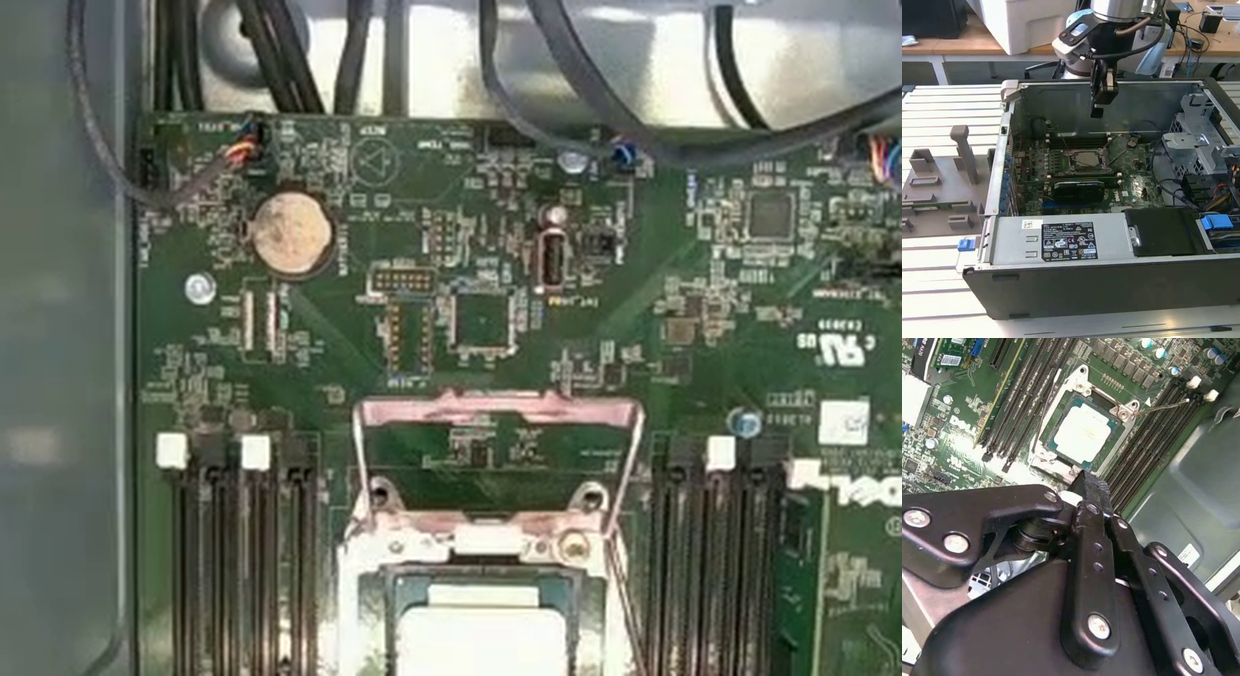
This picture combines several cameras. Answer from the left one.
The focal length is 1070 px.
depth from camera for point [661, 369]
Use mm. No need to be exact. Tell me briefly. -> About 281 millimeters.
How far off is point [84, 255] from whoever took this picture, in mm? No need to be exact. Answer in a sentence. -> I'd say 248 millimeters.
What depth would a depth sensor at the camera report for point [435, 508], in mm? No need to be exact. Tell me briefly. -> 280 millimeters, roughly.
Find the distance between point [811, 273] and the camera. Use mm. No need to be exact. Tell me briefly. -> Maybe 282 millimeters.
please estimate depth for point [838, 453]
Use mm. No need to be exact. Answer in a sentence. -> That's 282 millimeters.
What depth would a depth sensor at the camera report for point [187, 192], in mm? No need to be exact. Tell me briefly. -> Depth: 263 millimeters.
